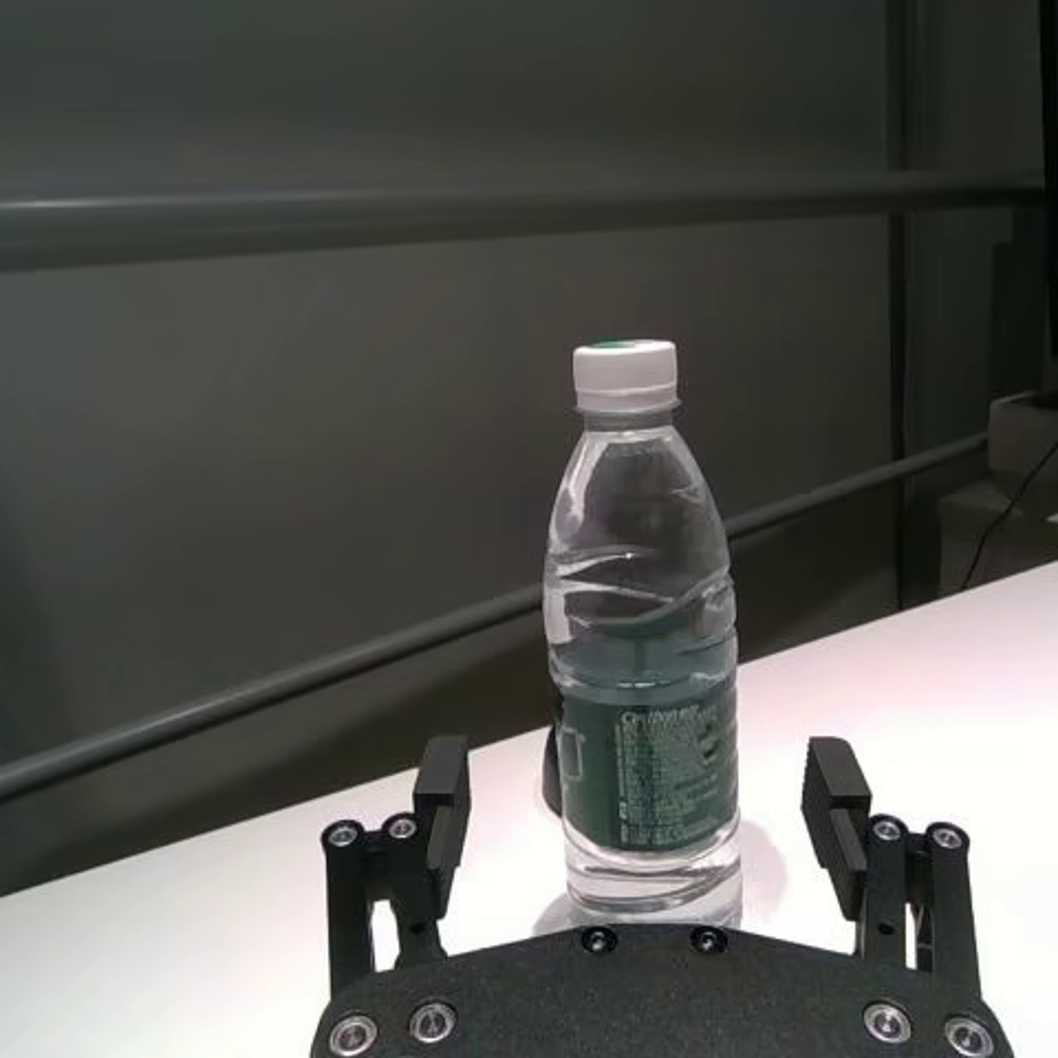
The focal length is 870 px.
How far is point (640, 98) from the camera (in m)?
0.944
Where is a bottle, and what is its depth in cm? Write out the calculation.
Position in the image: (644, 662)
Opposite edges: (545, 630), (735, 628)
Apparent span = √((735 - 545)² + (630 - 628)²) = 190 px
Real span ≈ 6.2 cm
Distance = focal length · real span / apparent span = 870 · 6.2 / 190 = 28.4 cm
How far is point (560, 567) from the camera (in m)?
0.273
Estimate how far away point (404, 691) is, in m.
0.925
